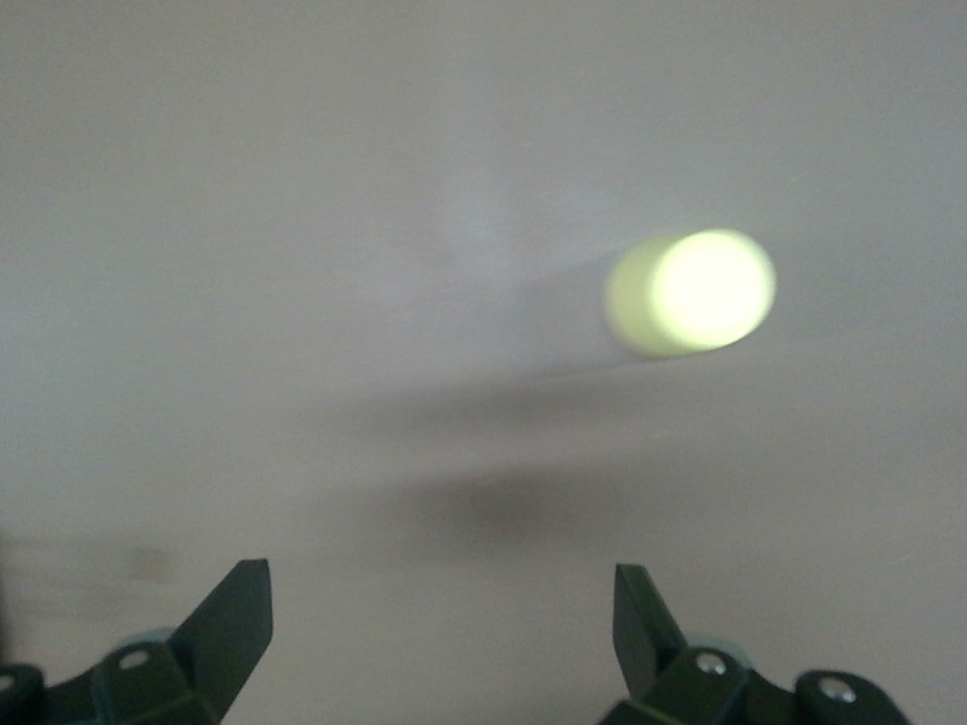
Q: camera to the yellow cup near (691, 293) distance pls
A: 0.282 metres.
Q: How far do the fingertips need to slide left or right to match up with the yellow cup near (691, 293)?
A: 0.110 metres right.
Q: Gripper frame: the yellow cup near (691, 293)'s up/down offset from the tool axis?
A: 0.080 metres up.
